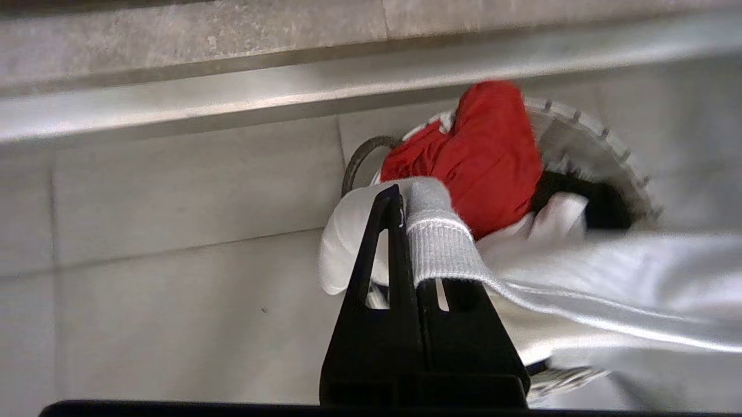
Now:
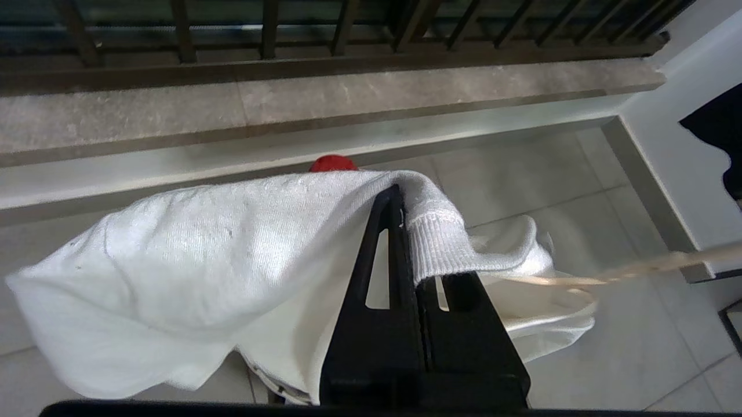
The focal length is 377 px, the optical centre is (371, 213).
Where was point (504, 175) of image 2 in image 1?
[695, 113]
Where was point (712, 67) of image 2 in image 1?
out of view
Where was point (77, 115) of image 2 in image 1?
[216, 26]
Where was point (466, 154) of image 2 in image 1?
[645, 83]
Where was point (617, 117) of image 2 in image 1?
out of view
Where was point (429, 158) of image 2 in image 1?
[593, 88]
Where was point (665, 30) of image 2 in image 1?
out of view
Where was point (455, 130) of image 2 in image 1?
[642, 49]
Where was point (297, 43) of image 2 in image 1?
out of view
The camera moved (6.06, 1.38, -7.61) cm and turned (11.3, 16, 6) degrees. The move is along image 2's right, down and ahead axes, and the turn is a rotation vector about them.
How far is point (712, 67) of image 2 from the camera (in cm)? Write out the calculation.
Same point in image 1: out of view, so can't triangulate
Depth by eye ~ 105.1 cm
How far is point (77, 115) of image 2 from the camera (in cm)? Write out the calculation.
Same point in image 1: (216, 26)
Lens distortion: small
Without the rotation = (216, 26) rotated by (-11.3, -16, -6) degrees = (74, 112)
Parallax in x = 74 - 77 = -3 px, too small to triangulate
Depth by eye ~ 57.9 cm
